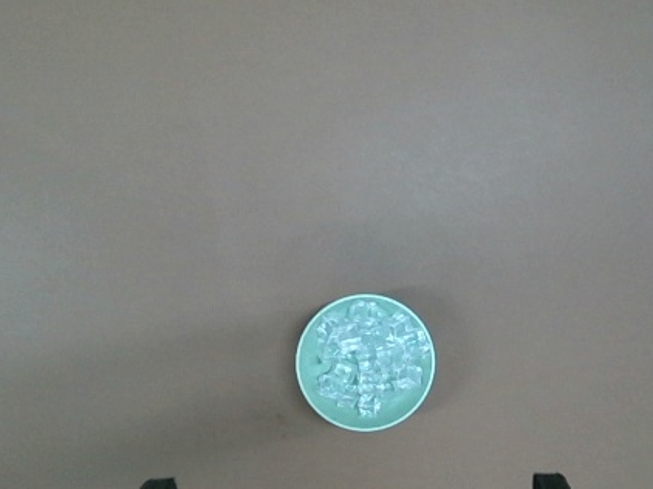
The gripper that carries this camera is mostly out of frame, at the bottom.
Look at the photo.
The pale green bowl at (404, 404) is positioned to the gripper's right.
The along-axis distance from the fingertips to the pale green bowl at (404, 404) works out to 0.415 metres.
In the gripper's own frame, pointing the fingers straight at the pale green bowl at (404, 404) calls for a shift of 0.023 metres right and 0.123 metres down.
